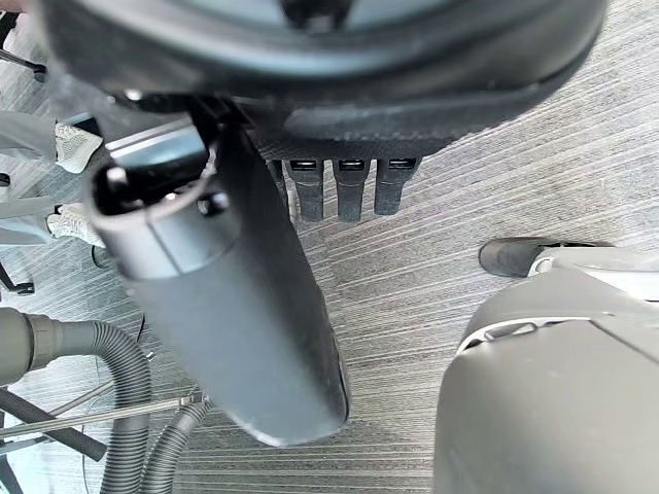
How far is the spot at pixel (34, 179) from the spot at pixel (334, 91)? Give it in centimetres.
around 160.5cm
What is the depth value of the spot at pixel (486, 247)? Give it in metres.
around 0.564m
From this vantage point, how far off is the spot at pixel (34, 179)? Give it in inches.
around 45.9in
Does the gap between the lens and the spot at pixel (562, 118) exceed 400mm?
yes
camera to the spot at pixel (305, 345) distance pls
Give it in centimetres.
around 8.0cm
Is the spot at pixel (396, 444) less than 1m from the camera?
yes
